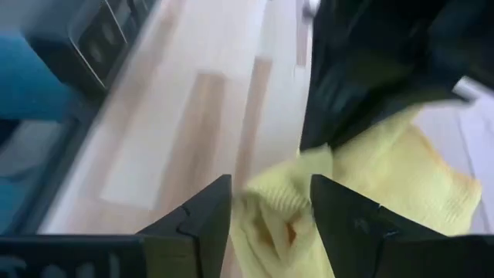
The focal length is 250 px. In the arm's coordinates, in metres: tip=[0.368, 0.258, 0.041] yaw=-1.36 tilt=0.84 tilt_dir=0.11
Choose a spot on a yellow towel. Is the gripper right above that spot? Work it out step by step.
Yellow towel: pixel (388, 165)
Where the gripper would land: (264, 194)
Error right in the picture ≈ 0.090 m
Error up in the picture ≈ 0.027 m
Picture right, in the arm's axes = (cos(yaw), sin(yaw)) = (cos(-1.36), sin(-1.36)) = (0.209, -0.978)
Picture up, in the arm's axes = (-sin(yaw), cos(yaw)) = (0.978, 0.209)
Move = error right × picture right + error up × picture up = 0.090 × (0.209, -0.978) + 0.027 × (0.978, 0.209) = (0.045, -0.082) m
Target = tip + move = (0.368, 0.258) + (0.045, -0.082) = (0.413, 0.176) m
Distance to move = √(0.045² + (-0.082)²) = 0.094 m
Lined up (within 0.02 m)? 0.094 ≥ 0.02, so no
